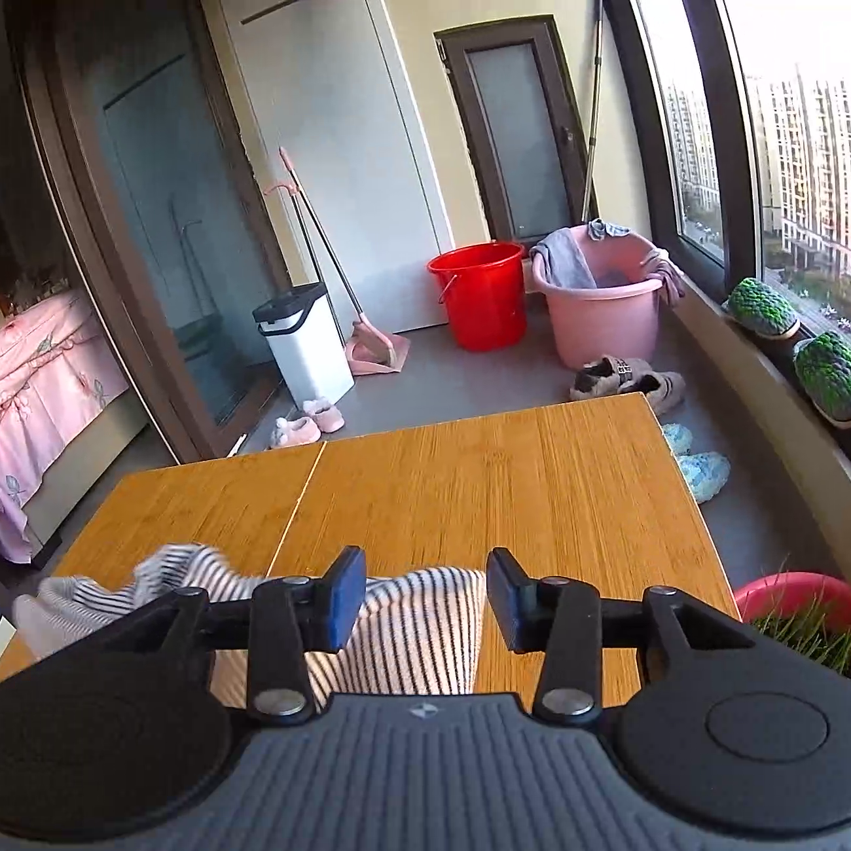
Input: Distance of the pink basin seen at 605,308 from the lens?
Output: Close to 122.3 cm.
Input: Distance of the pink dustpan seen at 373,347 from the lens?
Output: Close to 176.3 cm.
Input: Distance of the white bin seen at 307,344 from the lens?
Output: Close to 150.6 cm.
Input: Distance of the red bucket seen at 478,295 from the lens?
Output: Close to 154.9 cm.
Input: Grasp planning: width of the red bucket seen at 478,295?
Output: It measures about 28.4 cm.
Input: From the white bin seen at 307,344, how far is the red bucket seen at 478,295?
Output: Approximately 57.6 cm.
